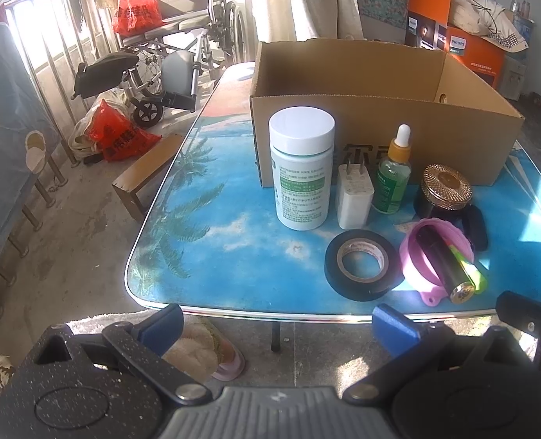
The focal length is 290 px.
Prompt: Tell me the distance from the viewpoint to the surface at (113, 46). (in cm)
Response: 154

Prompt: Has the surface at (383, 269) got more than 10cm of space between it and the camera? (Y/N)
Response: Y

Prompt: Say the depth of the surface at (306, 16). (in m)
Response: 1.09

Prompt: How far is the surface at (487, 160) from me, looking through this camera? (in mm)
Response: 282

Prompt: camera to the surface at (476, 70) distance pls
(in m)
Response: 1.11

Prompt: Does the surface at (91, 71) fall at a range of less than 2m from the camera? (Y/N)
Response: Y

